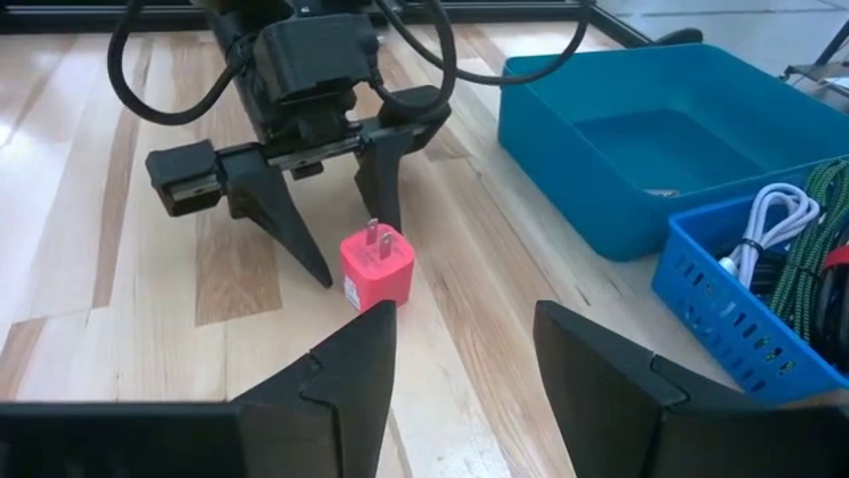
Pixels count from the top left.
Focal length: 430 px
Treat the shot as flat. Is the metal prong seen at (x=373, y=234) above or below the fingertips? Above.
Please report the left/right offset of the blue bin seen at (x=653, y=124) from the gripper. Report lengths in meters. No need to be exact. Right by 0.23 m.
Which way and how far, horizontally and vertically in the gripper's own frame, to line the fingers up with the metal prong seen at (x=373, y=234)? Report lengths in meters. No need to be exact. Left by 0.04 m, down by 0.02 m.
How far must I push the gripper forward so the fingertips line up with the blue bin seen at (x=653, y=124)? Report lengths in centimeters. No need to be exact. 37 cm.
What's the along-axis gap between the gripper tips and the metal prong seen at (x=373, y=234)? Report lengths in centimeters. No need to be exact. 12 cm.
